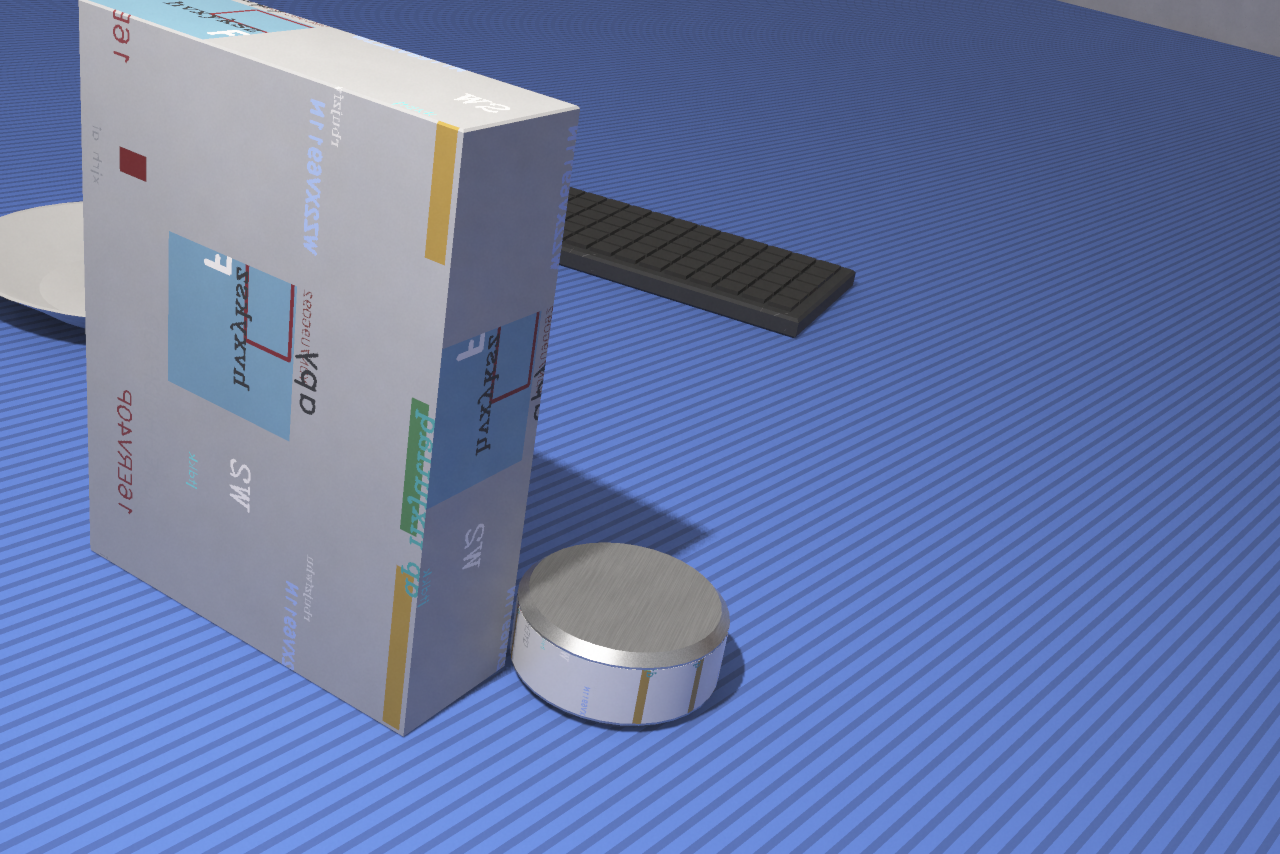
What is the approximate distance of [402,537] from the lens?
1.585ft

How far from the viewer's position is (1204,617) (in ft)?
2.242

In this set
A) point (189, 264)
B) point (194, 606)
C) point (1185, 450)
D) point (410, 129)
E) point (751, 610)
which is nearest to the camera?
point (410, 129)

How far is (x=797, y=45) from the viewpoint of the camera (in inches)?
73.24

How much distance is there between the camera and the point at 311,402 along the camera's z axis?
1.601 feet

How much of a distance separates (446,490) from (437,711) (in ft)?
0.326

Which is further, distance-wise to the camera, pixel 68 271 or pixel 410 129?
pixel 68 271

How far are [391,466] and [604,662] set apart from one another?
0.369 feet

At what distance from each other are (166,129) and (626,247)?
53.0 centimetres

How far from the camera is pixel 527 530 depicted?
659 mm

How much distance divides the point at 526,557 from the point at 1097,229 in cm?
82.7

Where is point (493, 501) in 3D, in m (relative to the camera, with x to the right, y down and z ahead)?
(-0.053, 0.027, 0.508)

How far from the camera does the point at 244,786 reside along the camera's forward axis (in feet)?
1.578

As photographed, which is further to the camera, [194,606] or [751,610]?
[751,610]

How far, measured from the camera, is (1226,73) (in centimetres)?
220.7

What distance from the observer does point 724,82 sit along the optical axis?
1590 mm

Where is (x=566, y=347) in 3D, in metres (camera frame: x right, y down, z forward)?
(-0.045, -0.048, 0.856)

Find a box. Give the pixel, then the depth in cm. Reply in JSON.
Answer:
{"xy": [316, 336], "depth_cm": 47.7}
